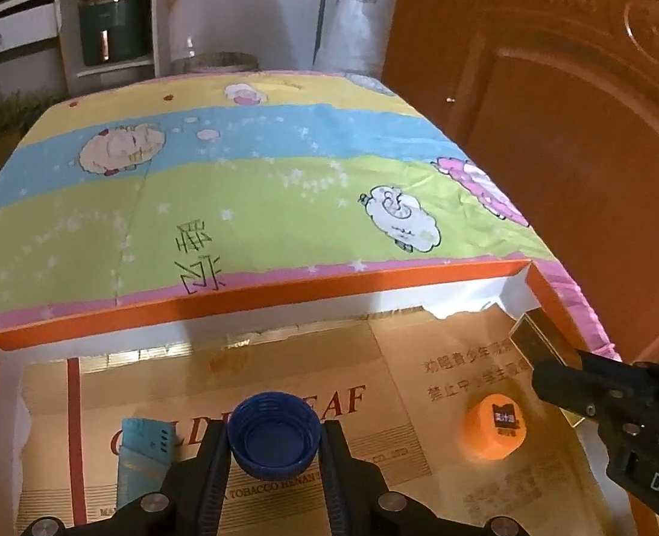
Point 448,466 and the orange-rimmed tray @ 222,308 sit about 12 centimetres from each other.
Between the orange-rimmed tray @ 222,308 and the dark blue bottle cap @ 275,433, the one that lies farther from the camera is the orange-rimmed tray.
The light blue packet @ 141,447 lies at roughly 11 centimetres from the camera.
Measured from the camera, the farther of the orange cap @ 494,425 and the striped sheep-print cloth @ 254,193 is the striped sheep-print cloth.
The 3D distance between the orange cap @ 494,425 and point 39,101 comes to 167 centimetres.
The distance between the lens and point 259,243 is 22 centimetres.
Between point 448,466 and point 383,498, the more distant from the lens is point 448,466.
